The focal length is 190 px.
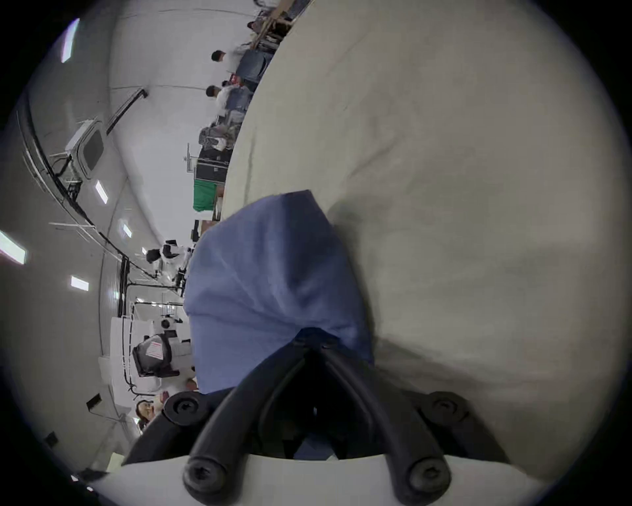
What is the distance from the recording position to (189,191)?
7128 millimetres

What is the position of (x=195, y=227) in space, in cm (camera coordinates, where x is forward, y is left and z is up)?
(795.0, 592.7, 126.1)

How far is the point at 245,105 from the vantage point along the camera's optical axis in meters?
2.462

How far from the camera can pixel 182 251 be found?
2162 millimetres

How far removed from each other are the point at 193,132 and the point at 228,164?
2.631 m

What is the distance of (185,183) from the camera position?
6784 millimetres

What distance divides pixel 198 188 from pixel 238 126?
5.606 meters

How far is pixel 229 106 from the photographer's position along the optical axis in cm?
233.5

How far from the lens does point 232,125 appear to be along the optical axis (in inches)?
115.68

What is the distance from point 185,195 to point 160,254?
22.762 ft

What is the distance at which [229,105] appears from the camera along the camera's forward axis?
2310 millimetres

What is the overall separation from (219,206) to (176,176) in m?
2.698

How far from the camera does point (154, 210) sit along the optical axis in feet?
21.870

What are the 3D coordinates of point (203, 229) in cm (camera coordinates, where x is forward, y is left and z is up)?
(630.9, 430.6, 93.0)

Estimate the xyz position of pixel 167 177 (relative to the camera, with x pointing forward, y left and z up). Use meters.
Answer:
(6.168, 6.601, 3.363)

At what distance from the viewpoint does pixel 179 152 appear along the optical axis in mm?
5395
